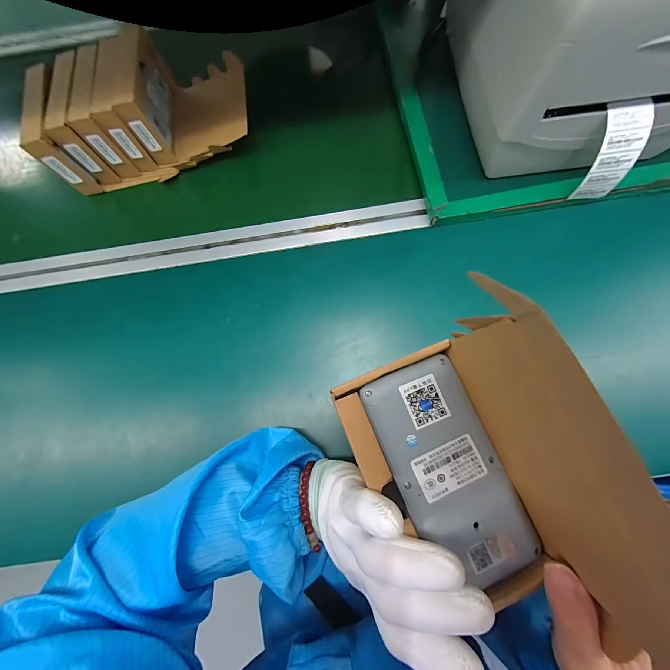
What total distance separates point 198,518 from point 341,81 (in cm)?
78.9

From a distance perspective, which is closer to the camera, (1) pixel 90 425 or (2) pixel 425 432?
(2) pixel 425 432

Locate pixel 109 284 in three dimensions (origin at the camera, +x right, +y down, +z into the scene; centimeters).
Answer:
(-27.5, -6.2, 35.7)

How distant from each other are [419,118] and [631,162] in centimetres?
22.8

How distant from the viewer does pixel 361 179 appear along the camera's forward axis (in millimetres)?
744

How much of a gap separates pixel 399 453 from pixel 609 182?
1.199 ft

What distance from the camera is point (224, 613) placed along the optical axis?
46.5cm

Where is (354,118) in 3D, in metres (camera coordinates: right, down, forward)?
(0.043, -0.490, 0.664)

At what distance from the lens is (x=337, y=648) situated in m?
0.211

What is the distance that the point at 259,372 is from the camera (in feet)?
1.088

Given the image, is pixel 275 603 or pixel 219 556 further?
pixel 275 603

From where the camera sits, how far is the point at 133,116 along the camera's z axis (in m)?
0.324

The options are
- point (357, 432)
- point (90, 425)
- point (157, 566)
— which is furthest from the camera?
point (90, 425)

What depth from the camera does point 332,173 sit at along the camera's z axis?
2.405 ft

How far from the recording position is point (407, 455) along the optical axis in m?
0.169

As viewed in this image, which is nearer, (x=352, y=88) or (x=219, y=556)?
(x=219, y=556)

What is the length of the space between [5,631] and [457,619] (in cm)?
28.0

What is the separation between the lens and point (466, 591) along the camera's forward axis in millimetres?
134

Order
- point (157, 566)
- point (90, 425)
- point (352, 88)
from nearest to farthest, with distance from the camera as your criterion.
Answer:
1. point (157, 566)
2. point (90, 425)
3. point (352, 88)

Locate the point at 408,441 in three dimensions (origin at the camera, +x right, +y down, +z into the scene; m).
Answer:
(0.043, 0.062, 0.171)

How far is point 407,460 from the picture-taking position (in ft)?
0.552

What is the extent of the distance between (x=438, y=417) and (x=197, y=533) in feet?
0.663

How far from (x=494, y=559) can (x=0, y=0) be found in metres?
1.632
